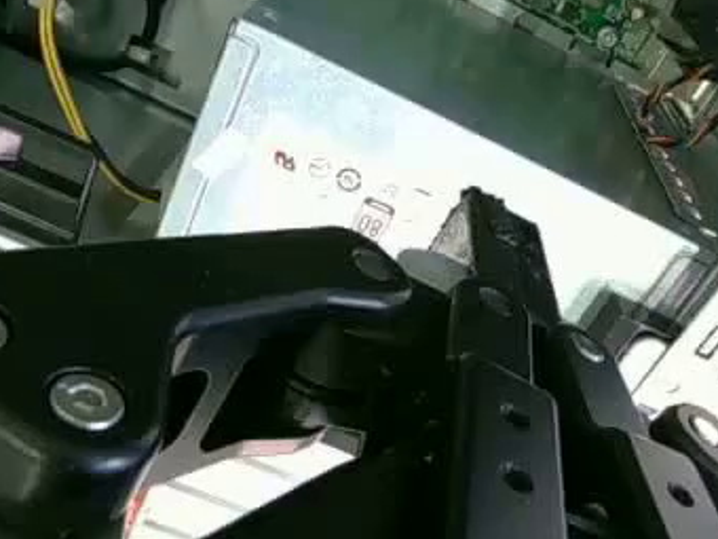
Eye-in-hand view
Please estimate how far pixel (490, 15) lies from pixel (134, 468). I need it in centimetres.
30

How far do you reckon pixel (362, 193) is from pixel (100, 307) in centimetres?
14

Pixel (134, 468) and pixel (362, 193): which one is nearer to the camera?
pixel (134, 468)

